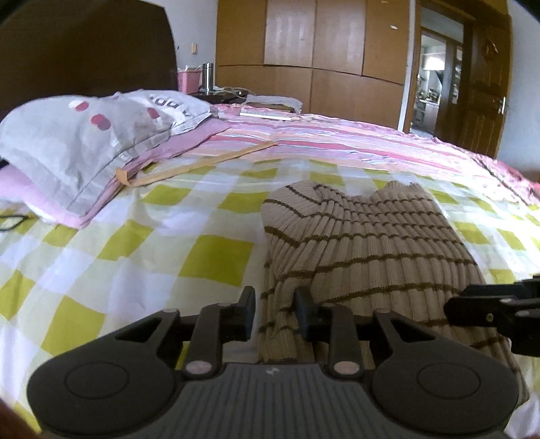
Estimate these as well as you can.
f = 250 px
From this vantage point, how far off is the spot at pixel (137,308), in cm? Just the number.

17.1

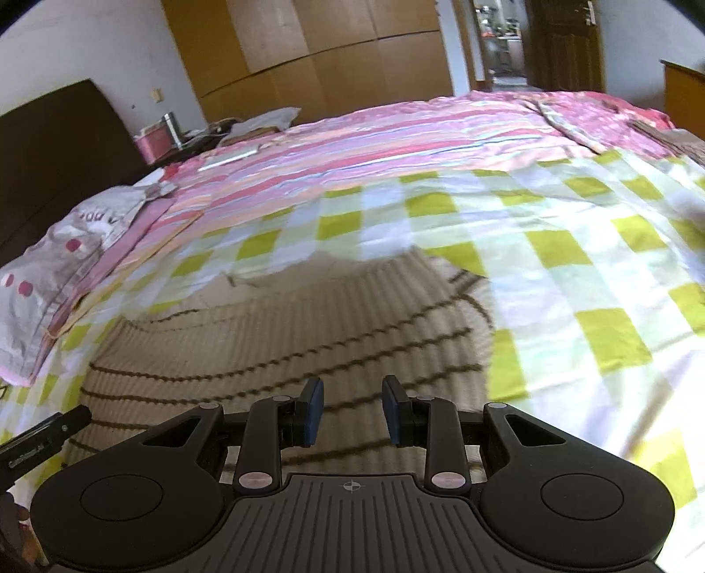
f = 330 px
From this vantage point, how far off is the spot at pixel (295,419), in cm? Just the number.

9.1

